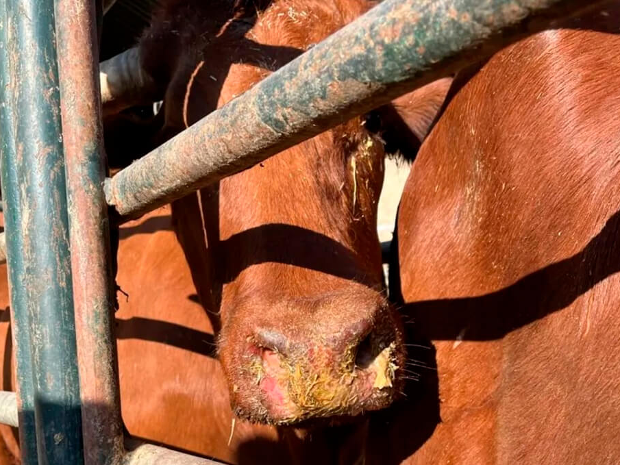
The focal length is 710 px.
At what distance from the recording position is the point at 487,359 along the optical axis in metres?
1.55

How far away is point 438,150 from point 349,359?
685 millimetres

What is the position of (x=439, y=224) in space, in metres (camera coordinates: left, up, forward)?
(-0.31, 0.02, 1.72)

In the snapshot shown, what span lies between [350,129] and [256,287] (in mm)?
655

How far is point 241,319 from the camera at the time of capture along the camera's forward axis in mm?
1560

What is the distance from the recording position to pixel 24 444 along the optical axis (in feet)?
4.16

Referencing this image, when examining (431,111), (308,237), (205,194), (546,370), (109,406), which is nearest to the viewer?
(109,406)

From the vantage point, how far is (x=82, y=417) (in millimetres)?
1116

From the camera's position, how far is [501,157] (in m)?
1.54

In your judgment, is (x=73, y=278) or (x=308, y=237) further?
(x=308, y=237)

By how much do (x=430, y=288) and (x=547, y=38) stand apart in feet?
2.04

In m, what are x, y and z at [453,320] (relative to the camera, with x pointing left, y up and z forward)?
(-0.33, -0.20, 1.65)

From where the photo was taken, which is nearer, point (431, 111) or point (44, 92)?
point (44, 92)

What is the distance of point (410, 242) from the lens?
5.98 ft

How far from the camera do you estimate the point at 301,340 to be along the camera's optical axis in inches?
53.1

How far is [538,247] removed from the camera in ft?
4.65

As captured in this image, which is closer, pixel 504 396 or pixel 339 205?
pixel 504 396

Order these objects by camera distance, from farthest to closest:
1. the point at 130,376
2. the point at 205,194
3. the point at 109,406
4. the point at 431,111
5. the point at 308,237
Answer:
1. the point at 130,376
2. the point at 431,111
3. the point at 205,194
4. the point at 308,237
5. the point at 109,406

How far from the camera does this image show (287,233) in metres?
1.75

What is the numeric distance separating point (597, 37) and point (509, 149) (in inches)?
10.8

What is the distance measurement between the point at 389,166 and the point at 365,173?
21.9 ft

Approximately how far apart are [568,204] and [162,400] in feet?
6.70

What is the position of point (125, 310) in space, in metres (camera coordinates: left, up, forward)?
(0.83, -0.35, 3.17)
